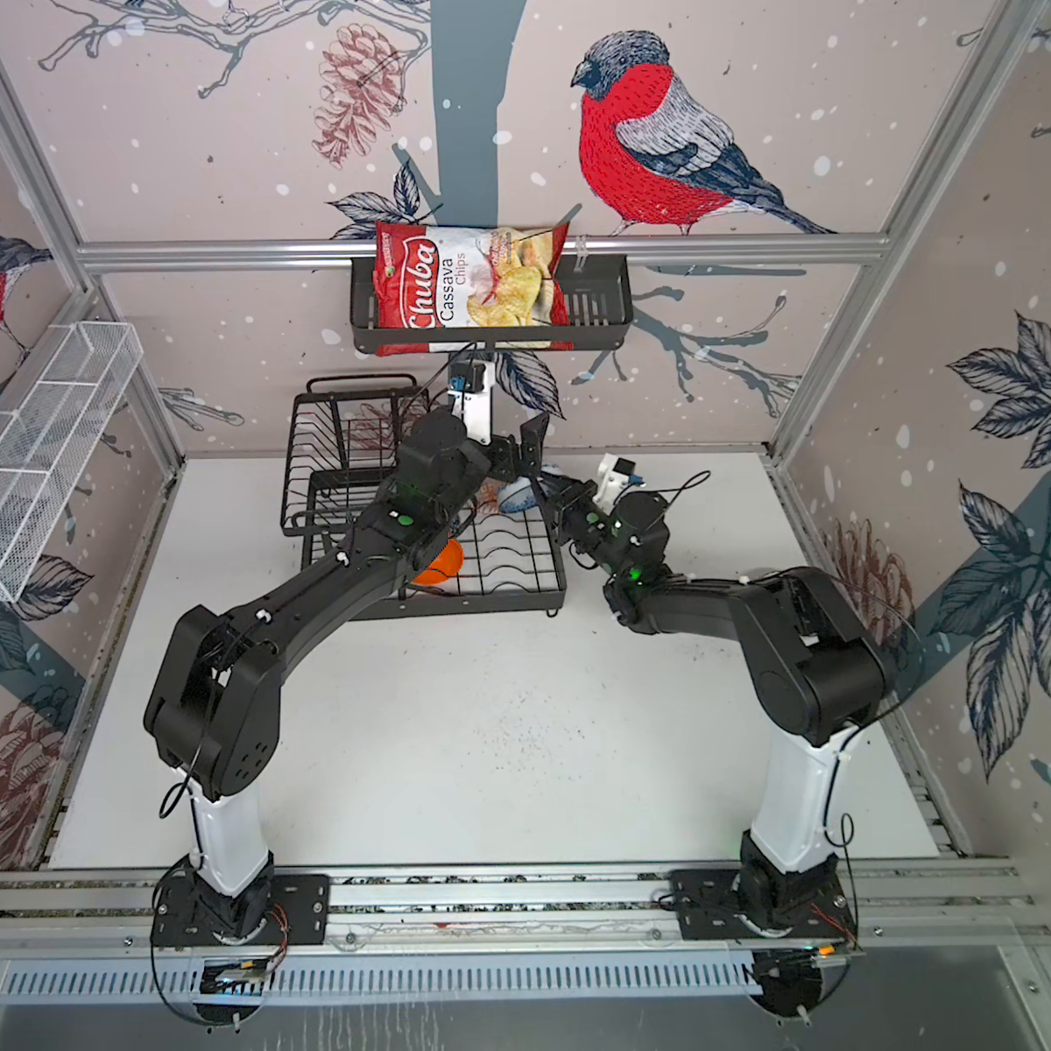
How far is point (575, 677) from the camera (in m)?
0.94
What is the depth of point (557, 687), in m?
0.93
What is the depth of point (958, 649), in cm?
84.8
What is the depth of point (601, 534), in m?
0.84
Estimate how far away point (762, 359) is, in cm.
113.9
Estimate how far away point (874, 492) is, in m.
1.12
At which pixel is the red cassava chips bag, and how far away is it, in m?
(426, 276), 0.905 m
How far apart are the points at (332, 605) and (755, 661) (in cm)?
42.1
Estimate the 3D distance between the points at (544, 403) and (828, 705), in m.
0.81
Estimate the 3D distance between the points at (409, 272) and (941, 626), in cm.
89.1
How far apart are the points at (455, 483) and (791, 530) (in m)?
0.77
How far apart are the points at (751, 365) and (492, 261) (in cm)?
57.2
